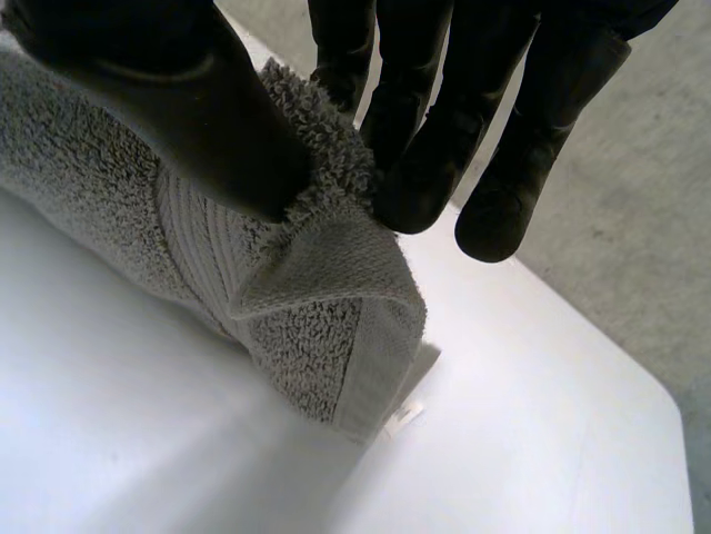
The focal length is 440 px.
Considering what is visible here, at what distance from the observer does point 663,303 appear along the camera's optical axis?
597 millimetres

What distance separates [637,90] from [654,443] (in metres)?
0.431

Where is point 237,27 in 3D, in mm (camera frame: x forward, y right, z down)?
(852, -224, -462)

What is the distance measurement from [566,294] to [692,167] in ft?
0.753

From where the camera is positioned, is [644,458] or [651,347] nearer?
[644,458]

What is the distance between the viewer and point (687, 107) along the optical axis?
0.528 m

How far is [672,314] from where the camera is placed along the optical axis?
0.595m

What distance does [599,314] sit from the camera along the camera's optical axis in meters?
0.646

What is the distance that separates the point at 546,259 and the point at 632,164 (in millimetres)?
174

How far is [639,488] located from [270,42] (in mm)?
880

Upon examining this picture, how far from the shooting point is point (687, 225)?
1.837 feet

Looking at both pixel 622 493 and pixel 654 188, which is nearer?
pixel 622 493

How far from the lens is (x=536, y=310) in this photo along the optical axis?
2.001ft

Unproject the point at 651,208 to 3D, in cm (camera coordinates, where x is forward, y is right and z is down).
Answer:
(57.6, 39.9, -7.3)

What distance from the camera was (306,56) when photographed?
0.800m

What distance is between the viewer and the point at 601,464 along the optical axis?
43.3 centimetres

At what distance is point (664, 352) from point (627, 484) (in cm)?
26.6

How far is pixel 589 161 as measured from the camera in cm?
60.1

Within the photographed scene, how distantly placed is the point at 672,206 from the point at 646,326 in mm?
172

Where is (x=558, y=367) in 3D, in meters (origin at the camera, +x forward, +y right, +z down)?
(0.533, 0.253, 0.127)
